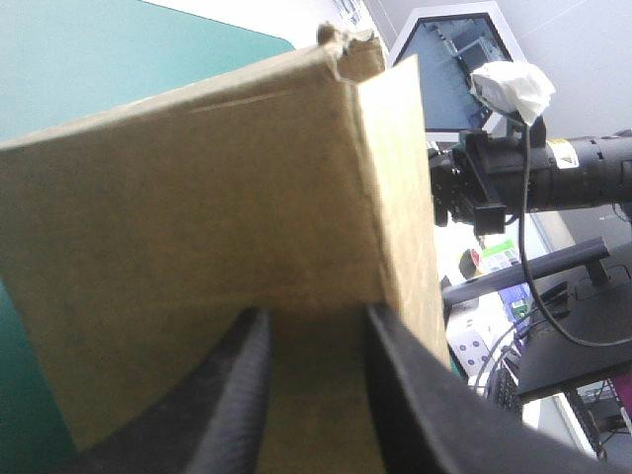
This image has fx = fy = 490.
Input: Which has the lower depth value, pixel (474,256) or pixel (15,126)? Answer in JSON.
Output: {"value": "pixel (15,126)"}
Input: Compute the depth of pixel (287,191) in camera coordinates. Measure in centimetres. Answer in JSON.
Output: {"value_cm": 11.1}
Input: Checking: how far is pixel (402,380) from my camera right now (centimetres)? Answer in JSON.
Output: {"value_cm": 8.3}
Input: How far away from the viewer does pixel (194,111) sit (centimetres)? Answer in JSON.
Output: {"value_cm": 11.0}
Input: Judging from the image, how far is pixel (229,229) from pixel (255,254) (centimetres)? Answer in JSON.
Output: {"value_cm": 0.9}
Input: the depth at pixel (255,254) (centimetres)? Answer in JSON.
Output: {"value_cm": 11.9}
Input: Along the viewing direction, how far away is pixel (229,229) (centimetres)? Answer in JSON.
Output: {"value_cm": 11.9}
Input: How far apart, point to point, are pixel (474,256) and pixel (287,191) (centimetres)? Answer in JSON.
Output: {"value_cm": 113.0}
